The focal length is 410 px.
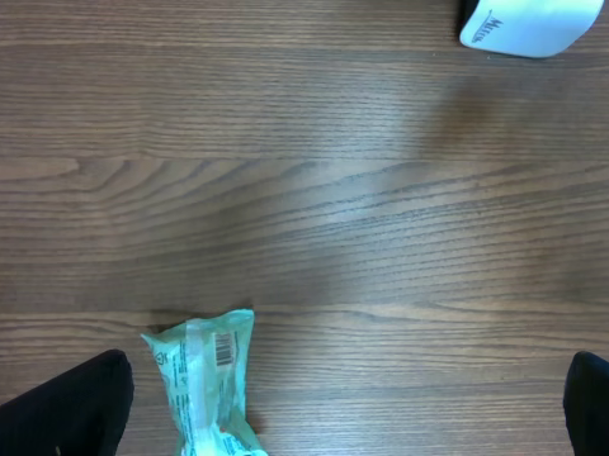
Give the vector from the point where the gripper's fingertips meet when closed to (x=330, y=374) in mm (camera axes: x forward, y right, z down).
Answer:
(254, 14, 90)

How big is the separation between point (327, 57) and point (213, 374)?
0.27 metres

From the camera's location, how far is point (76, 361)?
1.147ft

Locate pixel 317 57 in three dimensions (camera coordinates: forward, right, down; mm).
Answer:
(337, 12, -139)

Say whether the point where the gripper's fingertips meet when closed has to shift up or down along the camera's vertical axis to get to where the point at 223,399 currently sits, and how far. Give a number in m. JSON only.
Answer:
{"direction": "down", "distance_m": 0.095}

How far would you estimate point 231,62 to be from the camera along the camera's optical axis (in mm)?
338

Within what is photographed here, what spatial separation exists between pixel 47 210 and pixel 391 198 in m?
0.28

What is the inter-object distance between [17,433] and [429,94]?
1.113ft

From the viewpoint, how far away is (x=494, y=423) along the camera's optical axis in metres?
0.35

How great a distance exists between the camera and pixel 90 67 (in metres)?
0.34

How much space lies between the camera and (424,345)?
347 mm

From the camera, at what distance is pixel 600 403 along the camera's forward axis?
0.07 metres

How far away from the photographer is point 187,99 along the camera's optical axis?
33.9 centimetres

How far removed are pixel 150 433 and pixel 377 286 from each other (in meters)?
0.23

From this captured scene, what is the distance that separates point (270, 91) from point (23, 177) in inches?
8.11

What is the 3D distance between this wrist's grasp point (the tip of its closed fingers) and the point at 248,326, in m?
0.25

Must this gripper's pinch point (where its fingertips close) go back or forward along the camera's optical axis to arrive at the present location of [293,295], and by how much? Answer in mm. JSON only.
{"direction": "forward", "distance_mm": 251}

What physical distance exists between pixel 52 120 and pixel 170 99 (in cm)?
9.3

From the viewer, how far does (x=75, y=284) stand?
0.35 metres

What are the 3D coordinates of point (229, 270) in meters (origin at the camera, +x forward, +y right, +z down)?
(0.345, -0.061, 0.035)

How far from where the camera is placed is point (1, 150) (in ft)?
1.12

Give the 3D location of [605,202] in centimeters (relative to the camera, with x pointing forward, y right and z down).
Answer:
(33.9, 26.7, -2.3)
